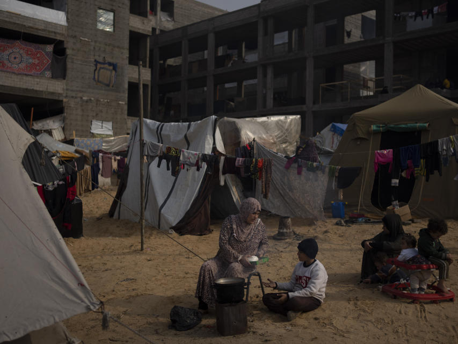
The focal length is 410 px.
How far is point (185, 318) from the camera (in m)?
4.06
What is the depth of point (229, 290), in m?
3.83
